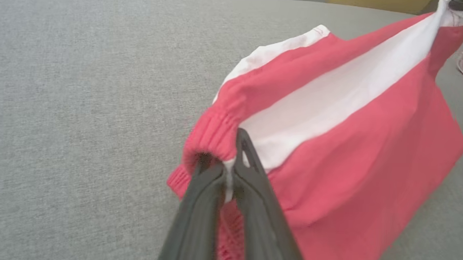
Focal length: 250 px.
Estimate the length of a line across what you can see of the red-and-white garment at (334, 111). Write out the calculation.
True span ≈ 21.0 cm
Endpoints: (248, 55), (440, 181)
Span in pixels = √((440 − 248)² + (181 − 55)²) = 230 px
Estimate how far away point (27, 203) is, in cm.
15.1
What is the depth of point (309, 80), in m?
0.151
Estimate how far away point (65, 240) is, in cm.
14.5
